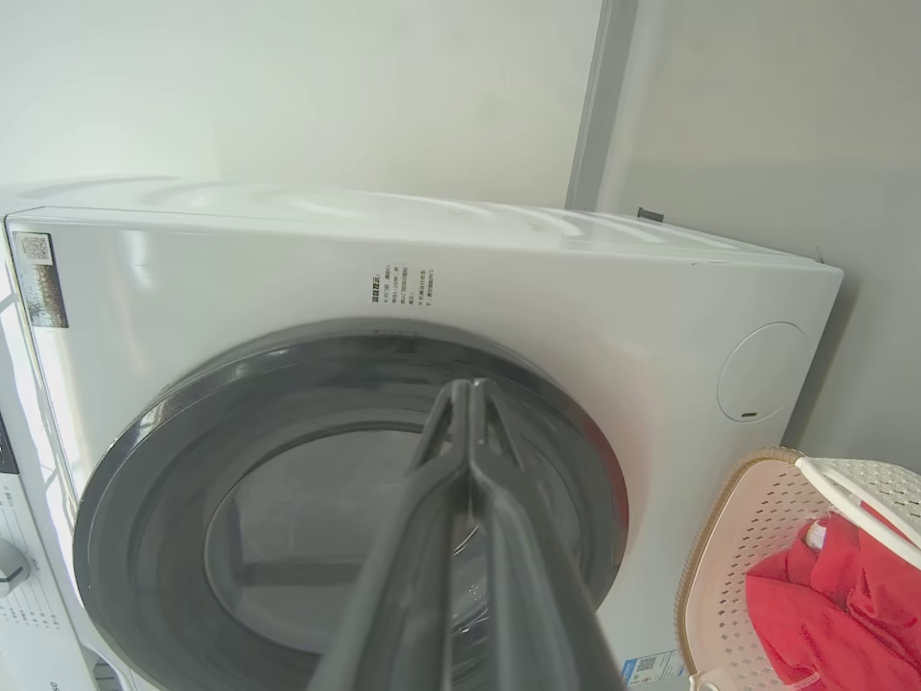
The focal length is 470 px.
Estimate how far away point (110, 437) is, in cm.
37.6
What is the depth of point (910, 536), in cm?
29.9
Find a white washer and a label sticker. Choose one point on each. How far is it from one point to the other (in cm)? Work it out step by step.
White washer: pixel (209, 332), depth ≈ 35.7 cm
Label sticker: pixel (401, 284), depth ≈ 37.4 cm
Gap across the image ≈ 14.8 cm
Depth gap = 37.4 − 35.7 = 1.7 cm
Distance = √(gap across the image² + depth gap²) = √(14.8² + 1.7²) = 14.9 cm
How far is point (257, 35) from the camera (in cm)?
75.5
